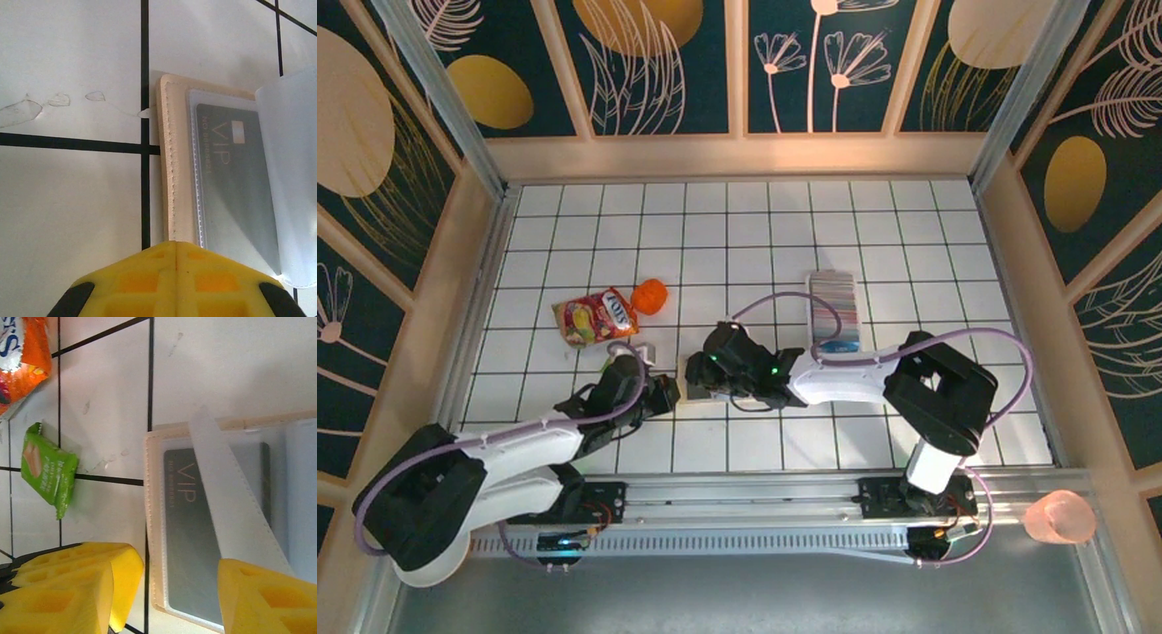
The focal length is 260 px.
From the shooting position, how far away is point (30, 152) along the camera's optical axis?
0.09 metres

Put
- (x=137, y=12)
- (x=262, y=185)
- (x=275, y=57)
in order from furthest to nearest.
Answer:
(x=275, y=57) > (x=262, y=185) > (x=137, y=12)

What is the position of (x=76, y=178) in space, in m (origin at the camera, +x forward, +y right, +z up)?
(0.091, -0.028, -0.007)

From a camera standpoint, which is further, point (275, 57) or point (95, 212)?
point (275, 57)

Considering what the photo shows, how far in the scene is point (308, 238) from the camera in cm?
12.0

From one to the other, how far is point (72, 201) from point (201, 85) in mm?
78

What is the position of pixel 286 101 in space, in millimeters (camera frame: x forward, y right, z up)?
(119, 60, 27)

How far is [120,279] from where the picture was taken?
0.07 meters

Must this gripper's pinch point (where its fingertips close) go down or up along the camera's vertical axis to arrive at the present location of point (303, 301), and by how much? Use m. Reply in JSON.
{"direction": "down", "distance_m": 0.052}

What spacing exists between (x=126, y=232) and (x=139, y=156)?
0.096 feet

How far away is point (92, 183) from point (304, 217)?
9.9cm

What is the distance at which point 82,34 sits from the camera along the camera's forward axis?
97mm

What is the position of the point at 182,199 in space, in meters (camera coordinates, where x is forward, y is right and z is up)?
(0.107, 0.010, -0.017)

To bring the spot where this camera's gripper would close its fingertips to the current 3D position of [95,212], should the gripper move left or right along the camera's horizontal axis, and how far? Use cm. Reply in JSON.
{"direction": "left", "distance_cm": 2.8}

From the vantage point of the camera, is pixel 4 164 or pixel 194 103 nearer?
pixel 4 164

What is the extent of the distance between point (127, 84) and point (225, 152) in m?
0.05

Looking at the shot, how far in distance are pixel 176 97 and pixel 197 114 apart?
1.2 centimetres

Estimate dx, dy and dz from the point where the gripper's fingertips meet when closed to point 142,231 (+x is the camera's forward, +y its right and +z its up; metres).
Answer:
(0.009, -0.012, 0.006)

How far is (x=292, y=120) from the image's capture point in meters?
0.12

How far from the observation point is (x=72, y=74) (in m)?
0.09

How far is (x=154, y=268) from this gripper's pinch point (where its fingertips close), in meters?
0.02

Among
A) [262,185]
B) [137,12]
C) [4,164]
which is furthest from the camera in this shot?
[262,185]

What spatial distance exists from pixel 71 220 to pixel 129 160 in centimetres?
3.0

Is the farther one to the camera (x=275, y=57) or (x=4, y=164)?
(x=275, y=57)

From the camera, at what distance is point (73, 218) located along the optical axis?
0.09 m

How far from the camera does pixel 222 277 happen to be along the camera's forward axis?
0.230 feet

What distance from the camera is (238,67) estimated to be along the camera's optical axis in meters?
0.14
